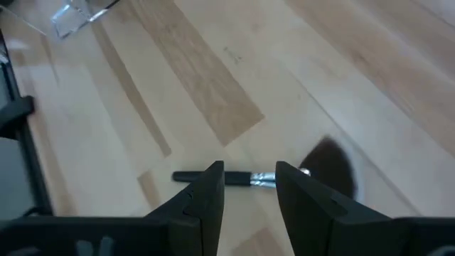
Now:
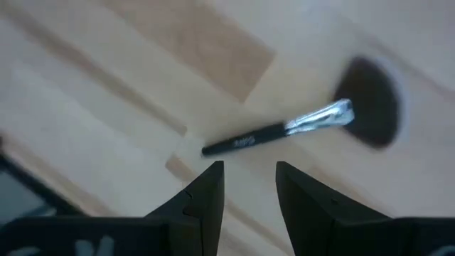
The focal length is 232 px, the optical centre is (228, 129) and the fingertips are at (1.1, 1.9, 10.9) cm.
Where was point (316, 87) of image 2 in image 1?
[289, 151]
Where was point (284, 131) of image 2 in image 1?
[250, 179]
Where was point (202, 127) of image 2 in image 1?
[184, 156]
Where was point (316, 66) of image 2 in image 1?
[293, 135]
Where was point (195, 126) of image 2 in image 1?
[179, 153]
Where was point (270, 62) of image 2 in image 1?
[258, 122]
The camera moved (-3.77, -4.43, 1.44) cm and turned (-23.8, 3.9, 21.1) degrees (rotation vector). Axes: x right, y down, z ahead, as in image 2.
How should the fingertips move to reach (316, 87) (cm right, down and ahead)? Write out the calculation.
Match in image 1: (289, 151)
Lens distortion: small
Corrected for the turn = (289, 151) rotated by (23.8, -3.9, -21.1) degrees = (262, 32)
Parallax in y = 32 - 87 = -55 px
Pixels from centre = 32 - 129 = -97 px
Depth = (focal length * move down - pixels from centre * move ahead) / parallax = (232 * (-4.43) - (-97) * 1.44) / (-55) = (-1027.76 - (-139.68)) / (-55) = -888.08 / (-55) = 16.1 cm
Right of the camera = (x - centre x) * depth / focal length = (316 - 228) * 16.1 / 232 = 6.1 cm
Down from the camera = (y - centre y) * depth / focal length = (87 - 129) * 16.1 / 232 = -2.9 cm
Offset = (right, down, depth) - fingertips = (6.1, -2.9, 16.1) - (1.1, 1.9, 10.9) = (5.0, -4.8, 5.2) cm
Would the fingertips close on that exact spot? no
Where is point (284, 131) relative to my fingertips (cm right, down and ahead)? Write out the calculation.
Match in image 1: (250, 179)
Lens distortion: small
Corrected for the turn = (250, 179) rotated by (23.8, -3.9, -21.1) degrees = (233, 75)
Parallax in y = 75 - 131 = -56 px
Pixels from centre = 75 - 129 = -54 px
Depth = (focal length * move down - pixels from centre * move ahead) / parallax = (232 * (-4.43) - (-54) * 1.44) / (-56) = (-1027.76 - (-77.76)) / (-56) = -950 / (-56) = 17.0 cm
Right of the camera = (x - centre x) * depth / focal length = (284 - 228) * 17.0 / 232 = 4.1 cm
Down from the camera = (y - centre y) * depth / focal length = (131 - 129) * 17.0 / 232 = 0.1 cm
Offset = (right, down, depth) - fingertips = (4.1, 0.1, 17.0) - (1.1, 1.9, 10.9) = (3.0, -1.8, 6.1) cm
Would the fingertips close on that exact spot? no
